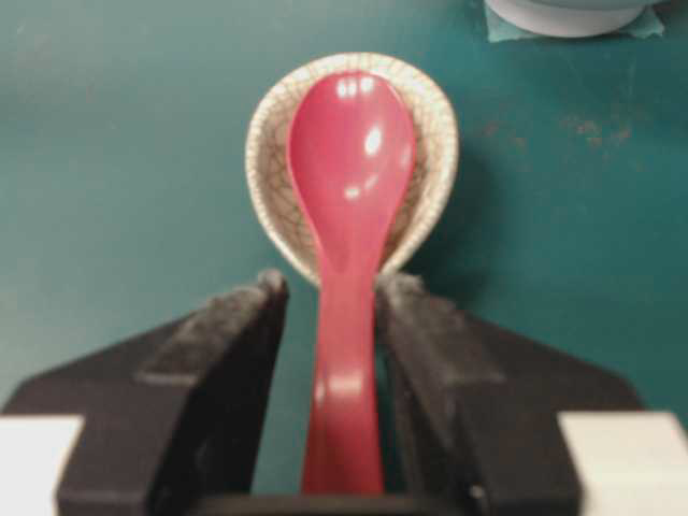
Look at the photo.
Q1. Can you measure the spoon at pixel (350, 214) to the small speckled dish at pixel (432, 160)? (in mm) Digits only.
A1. 31

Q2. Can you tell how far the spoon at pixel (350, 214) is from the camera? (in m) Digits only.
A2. 0.199

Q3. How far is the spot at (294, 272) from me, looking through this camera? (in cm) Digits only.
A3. 21.5

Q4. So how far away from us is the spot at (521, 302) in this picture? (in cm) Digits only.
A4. 20.4

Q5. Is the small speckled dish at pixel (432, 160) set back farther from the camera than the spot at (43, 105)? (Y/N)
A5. N

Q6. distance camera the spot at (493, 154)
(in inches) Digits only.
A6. 9.3

